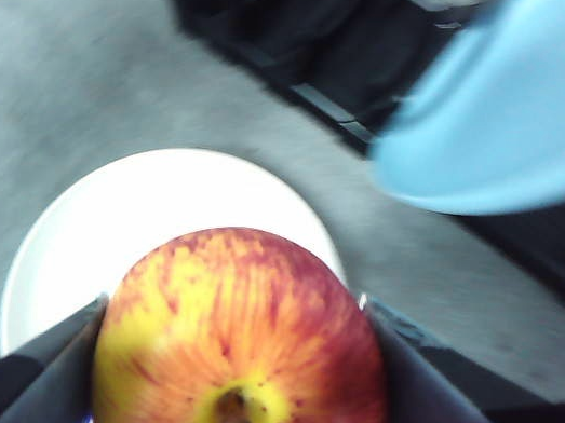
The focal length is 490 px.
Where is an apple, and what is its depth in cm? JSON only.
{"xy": [231, 335], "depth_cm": 9.6}
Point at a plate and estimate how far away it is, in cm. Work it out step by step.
Position in the image: (145, 200)
Opposite edges: (11, 267), (306, 204)
Span in pixels = sqrt((306 - 11)**2 + (267 - 204)**2) = 302 px
True span ~ 18.1 cm
Depth = focal length * true span / span in pixels = 490 * 18.1 / 302 = 29.4 cm
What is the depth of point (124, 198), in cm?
31.8
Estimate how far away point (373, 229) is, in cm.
31.1
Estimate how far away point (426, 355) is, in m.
0.099
